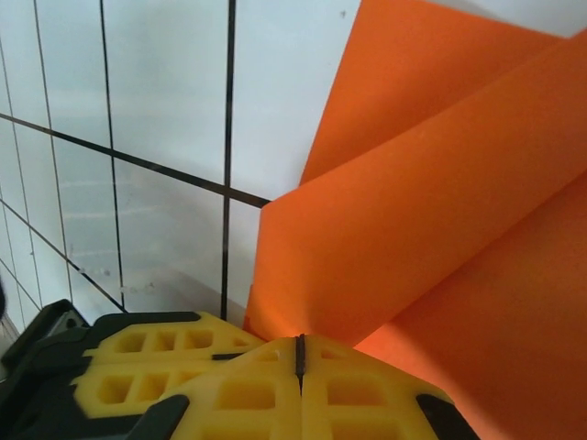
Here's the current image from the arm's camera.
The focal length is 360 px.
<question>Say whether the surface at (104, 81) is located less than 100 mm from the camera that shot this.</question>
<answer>No.</answer>
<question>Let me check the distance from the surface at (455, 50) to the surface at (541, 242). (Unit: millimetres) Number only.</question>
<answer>44</answer>
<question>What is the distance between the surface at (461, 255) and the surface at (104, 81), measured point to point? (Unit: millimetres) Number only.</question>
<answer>194</answer>
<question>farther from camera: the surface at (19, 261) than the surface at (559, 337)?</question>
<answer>Yes.</answer>
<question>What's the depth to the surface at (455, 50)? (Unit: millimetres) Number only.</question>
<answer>77</answer>
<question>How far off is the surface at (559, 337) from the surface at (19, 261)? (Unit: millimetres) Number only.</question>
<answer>504</answer>
